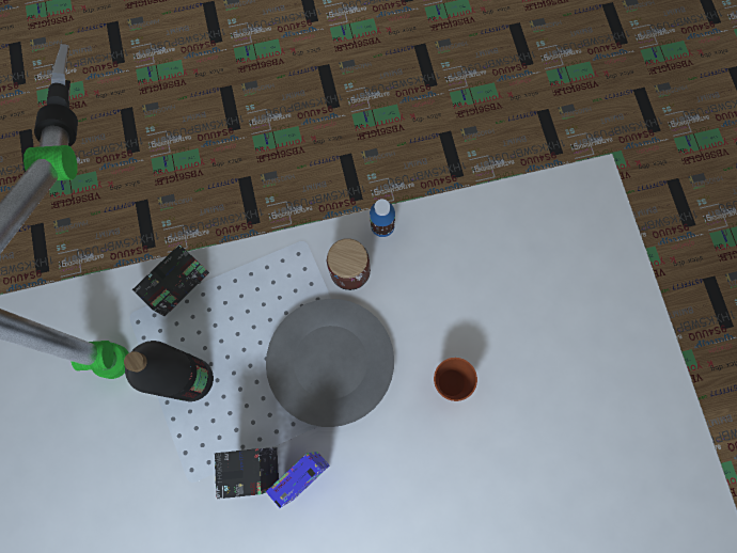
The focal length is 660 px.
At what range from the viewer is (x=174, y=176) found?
2.374 meters

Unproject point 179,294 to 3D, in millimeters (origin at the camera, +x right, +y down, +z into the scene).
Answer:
(-381, 36, 1352)

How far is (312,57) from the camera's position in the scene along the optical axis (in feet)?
8.117

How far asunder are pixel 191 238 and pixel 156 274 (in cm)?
102.4

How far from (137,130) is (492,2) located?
1407 millimetres

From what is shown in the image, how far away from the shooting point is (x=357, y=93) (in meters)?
2.433

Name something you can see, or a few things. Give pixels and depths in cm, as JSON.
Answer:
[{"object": "bottle", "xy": [168, 372], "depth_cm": 109.6}, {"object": "plate", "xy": [330, 362], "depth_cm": 133.6}, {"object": "box", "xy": [171, 281], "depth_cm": 131.4}, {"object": "jar", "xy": [348, 264], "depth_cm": 127.8}]

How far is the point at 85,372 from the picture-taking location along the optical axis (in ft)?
4.435

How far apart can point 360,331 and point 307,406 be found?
18.2 cm

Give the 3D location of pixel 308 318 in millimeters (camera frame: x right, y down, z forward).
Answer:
(-123, 86, 1352)

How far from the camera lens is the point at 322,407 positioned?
1.310m

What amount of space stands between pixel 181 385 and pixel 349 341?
0.347 m

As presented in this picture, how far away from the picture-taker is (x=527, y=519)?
49.46 inches

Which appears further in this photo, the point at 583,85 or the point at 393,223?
the point at 583,85

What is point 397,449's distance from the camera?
4.250 ft

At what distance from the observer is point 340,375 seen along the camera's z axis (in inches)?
52.32

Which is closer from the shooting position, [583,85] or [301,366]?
[301,366]
